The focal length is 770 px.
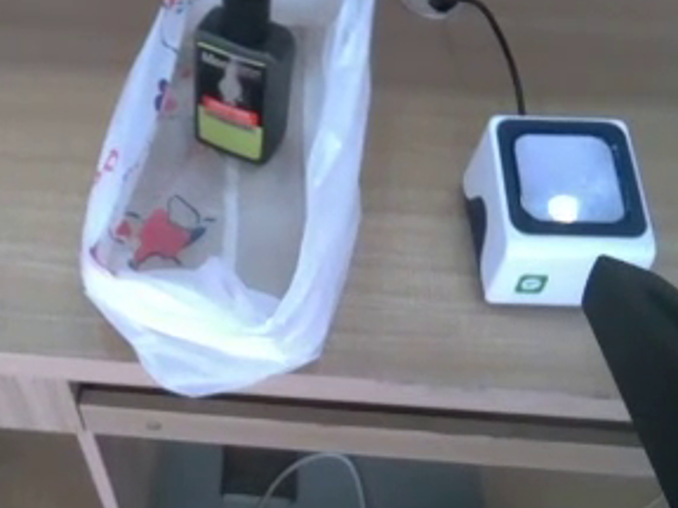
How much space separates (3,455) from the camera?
3.262 ft

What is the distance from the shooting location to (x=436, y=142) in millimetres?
623

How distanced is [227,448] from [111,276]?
830 millimetres

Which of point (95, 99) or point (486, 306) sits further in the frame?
point (95, 99)

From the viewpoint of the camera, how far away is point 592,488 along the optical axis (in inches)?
33.69

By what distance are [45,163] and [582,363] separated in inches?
15.27

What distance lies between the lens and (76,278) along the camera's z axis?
19.50 inches

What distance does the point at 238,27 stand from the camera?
50.2 centimetres

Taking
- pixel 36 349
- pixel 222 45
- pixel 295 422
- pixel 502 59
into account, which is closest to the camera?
pixel 36 349

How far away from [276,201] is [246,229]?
34 mm

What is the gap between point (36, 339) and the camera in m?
0.461

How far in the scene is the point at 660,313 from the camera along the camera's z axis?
12.2 cm

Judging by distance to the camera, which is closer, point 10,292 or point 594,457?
point 10,292

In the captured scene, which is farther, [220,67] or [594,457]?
[594,457]

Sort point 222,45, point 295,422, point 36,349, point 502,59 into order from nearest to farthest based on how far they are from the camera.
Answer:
point 36,349 → point 222,45 → point 295,422 → point 502,59

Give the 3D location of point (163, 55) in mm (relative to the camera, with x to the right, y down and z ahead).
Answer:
(-116, -128, 508)

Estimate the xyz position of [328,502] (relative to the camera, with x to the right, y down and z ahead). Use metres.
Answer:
(-0.021, 0.371, 1.161)

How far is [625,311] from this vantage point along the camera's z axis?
12.8cm

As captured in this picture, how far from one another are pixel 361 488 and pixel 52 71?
0.799 metres

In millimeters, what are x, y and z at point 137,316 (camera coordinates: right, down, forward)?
(-108, 33, 404)

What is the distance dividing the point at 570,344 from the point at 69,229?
336 mm

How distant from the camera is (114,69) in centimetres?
62.7

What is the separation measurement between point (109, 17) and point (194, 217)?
241 mm
